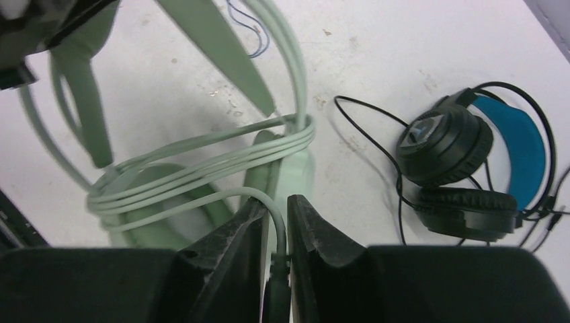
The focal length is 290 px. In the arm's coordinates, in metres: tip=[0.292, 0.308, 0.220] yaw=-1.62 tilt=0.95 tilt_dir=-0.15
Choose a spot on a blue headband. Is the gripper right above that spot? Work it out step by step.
Blue headband: at (528, 149)
Where the gripper would land: (270, 194)
Error right in the image ≈ 0.360 m
Error up in the image ≈ 0.051 m
Image right, in the arm's axes = (cos(yaw), sin(yaw)) = (cos(-1.62), sin(-1.62)) = (-0.049, -0.999)
Image up, in the arm's axes = (-sin(yaw), cos(yaw)) = (0.999, -0.049)
Move = error right · image right + error up · image up = 0.360 · (-0.049, -0.999) + 0.051 · (0.999, -0.049) = (0.033, -0.362) m
New position = tip + move = (0.292, 0.308) + (0.033, -0.362) = (0.325, -0.054) m
Distance to move = √(0.033² + (-0.362)²) = 0.364 m
Lined up (within 0.02 m)? 0.364 ≥ 0.02, so no
